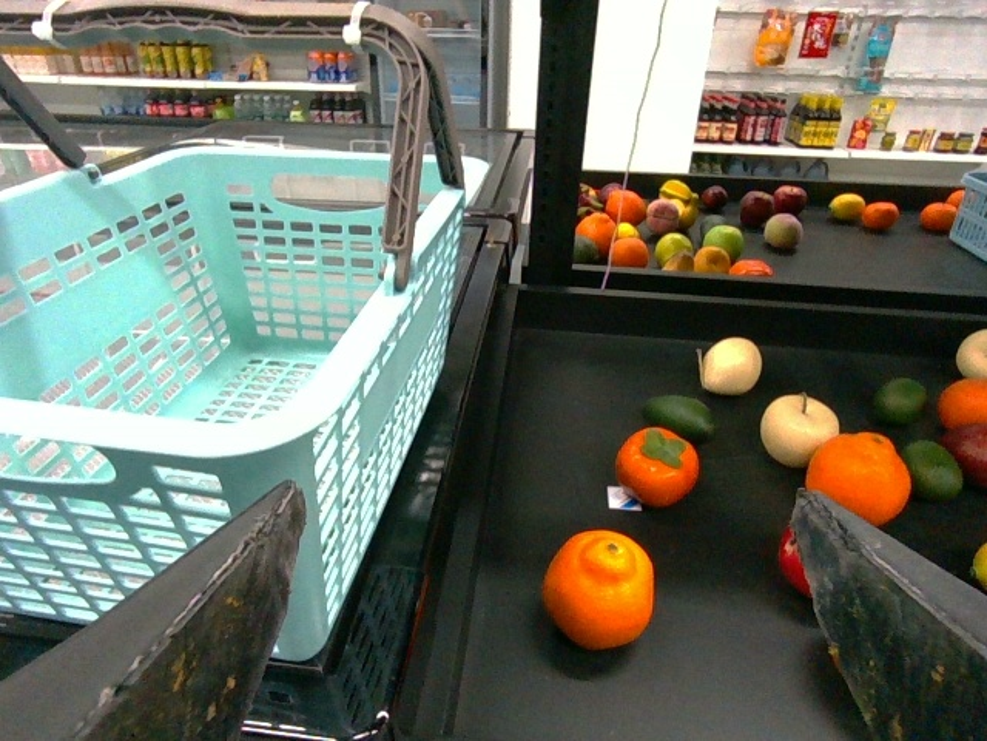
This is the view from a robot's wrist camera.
The physical width of the orange comes out to 9.2cm.
The distance of the orange seen at x=600, y=587 from the teal basket seen at x=233, y=355 is about 38.1cm.
Of the teal basket and the orange, the one with the larger depth is the teal basket.
